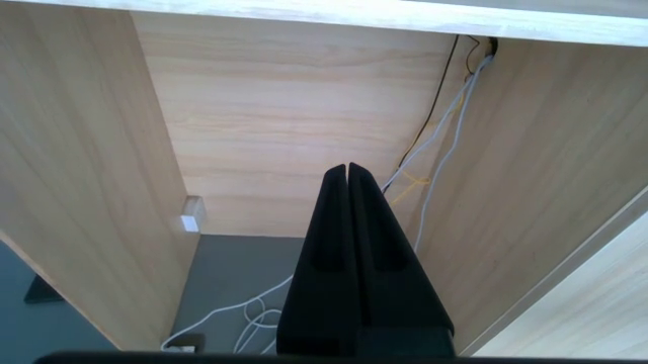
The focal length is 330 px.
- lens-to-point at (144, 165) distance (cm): 77.0
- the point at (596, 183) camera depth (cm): 43.2
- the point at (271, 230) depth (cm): 117.3
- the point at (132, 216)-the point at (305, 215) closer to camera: point at (132, 216)
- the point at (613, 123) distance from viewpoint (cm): 41.7
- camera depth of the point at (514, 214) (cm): 59.2
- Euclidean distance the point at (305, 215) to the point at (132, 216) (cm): 53.3
